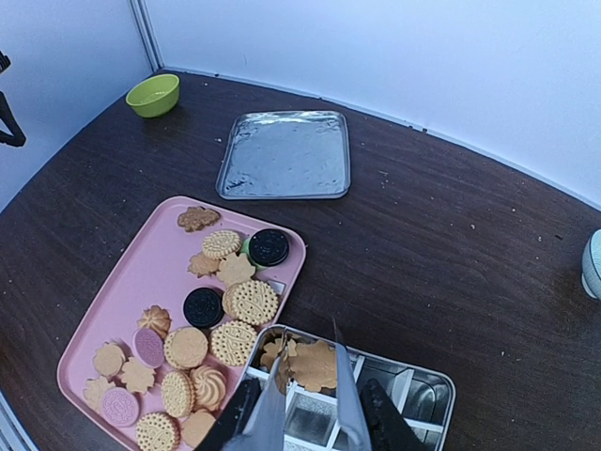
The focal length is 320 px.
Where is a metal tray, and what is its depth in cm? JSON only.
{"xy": [283, 154], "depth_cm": 47.4}
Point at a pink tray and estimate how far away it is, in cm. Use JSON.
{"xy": [151, 274], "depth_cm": 36.0}
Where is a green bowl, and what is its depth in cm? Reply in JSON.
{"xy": [161, 85], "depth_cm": 58.0}
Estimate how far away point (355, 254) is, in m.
0.372
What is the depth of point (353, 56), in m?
0.495
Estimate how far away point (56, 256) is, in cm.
38.1
